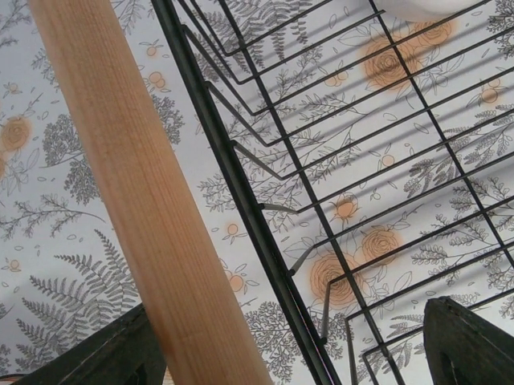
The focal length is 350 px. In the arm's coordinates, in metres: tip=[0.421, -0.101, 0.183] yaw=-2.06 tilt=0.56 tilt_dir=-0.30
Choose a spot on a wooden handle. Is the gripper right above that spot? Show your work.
Wooden handle: at (208, 346)
Spot straight below the gripper: (322, 261)
Offset right in the image ~ -0.016 m
Offset up in the image ~ -0.002 m
Image right, in the arm's axes = (cos(yaw), sin(yaw)) = (cos(-2.06), sin(-2.06)) = (-0.470, -0.883)
Image up, in the arm's axes = (-sin(yaw), cos(yaw)) = (0.883, -0.470)
Move = offset right * image right + offset up * image up = -0.016 * (-0.470, -0.883) + (-0.002) * (0.883, -0.470) = (0.006, 0.015) m
Target = tip + move = (0.421, -0.101) + (0.006, 0.015) = (0.427, -0.086) m
Distance to move = sqrt(0.006**2 + 0.015**2) = 0.016 m
Lined up (within 0.02 m)? 0.016 < 0.02, so yes
